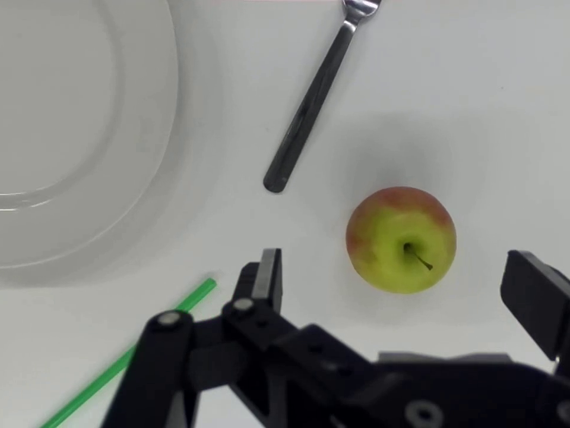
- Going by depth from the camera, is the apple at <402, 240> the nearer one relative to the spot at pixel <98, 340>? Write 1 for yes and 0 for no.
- 1
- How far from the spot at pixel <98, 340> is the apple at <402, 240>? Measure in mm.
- ~238 mm
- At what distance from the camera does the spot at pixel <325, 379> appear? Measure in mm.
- Estimated at 80 mm.
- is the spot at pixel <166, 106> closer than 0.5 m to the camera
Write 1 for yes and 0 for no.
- 1
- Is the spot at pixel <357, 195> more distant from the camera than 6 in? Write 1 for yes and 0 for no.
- 1
